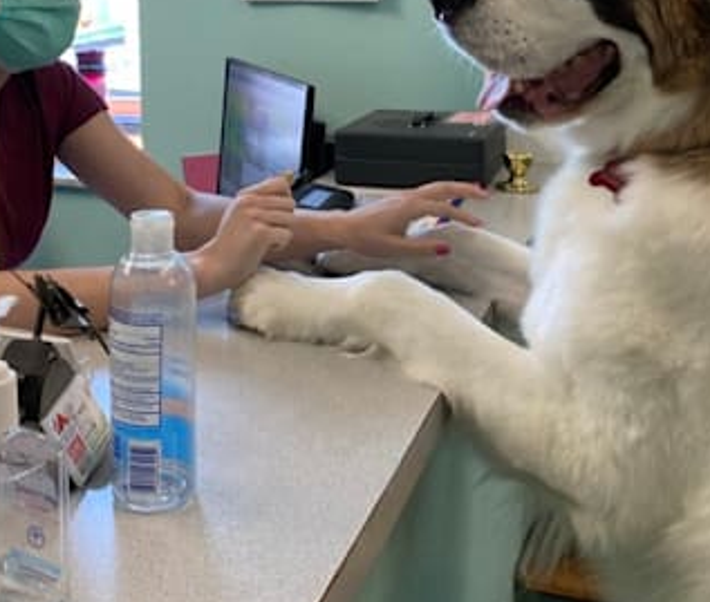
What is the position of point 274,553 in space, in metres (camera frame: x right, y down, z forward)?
(-0.06, 0.18, 0.78)

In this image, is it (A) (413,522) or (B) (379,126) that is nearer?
(A) (413,522)

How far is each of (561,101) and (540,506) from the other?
1.54 ft

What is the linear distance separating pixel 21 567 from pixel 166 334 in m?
0.21

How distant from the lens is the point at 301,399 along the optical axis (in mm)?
1040

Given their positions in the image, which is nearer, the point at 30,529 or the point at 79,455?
the point at 30,529

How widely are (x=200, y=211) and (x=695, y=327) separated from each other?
81 cm

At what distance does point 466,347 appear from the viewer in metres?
1.12

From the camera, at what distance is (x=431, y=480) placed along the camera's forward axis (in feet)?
4.35

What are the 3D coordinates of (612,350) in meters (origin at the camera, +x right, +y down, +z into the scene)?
(0.26, 0.05, 1.08)

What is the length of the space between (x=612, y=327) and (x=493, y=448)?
180 mm

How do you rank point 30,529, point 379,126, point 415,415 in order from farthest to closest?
point 379,126 → point 415,415 → point 30,529

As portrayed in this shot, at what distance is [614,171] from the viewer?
1.17m

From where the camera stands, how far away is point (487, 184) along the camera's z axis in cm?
226

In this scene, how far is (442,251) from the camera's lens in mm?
1446

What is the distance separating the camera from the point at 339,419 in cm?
100

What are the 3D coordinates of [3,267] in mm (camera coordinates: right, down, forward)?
(-503, -49, 1487)

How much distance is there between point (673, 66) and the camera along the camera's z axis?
1.11 m

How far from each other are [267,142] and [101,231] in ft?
3.60

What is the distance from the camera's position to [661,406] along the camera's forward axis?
109cm

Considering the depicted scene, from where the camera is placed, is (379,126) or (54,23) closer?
(54,23)

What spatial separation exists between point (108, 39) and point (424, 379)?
2.82m

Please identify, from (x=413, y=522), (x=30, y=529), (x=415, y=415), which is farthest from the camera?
(x=413, y=522)
